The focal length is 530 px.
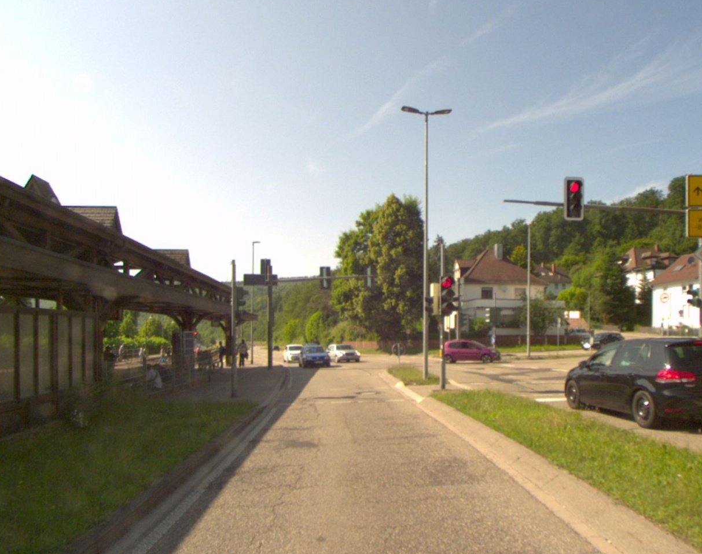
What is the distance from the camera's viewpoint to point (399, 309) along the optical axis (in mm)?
53874

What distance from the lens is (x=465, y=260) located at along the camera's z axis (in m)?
66.2

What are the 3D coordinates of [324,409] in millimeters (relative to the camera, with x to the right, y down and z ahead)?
(-619, 3298, 12757)

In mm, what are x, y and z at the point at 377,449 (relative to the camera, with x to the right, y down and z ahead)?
(421, 2639, 7750)

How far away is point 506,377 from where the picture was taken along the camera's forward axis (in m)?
20.4

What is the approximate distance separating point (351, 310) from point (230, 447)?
49.9 meters

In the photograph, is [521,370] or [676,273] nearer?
[521,370]

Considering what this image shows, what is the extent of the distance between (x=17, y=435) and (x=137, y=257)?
39.7ft

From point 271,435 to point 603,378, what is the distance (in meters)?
6.16

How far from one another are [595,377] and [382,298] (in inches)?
1860

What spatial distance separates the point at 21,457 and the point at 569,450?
728 cm

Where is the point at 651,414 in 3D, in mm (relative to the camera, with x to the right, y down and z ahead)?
(4651, 2117, 7730)

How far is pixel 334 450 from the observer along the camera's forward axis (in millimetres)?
7789

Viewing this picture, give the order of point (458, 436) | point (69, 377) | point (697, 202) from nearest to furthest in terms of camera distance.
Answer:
point (458, 436)
point (69, 377)
point (697, 202)

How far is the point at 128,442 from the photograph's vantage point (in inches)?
320

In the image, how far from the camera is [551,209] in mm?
16795

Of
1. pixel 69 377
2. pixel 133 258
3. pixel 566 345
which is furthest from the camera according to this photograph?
pixel 566 345

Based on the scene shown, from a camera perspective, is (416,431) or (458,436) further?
(416,431)

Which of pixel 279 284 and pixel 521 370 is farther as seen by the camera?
pixel 279 284

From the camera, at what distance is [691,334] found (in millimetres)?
59000

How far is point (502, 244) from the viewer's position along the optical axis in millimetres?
65801

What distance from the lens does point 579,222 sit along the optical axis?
16364mm

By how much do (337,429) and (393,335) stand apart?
49283mm
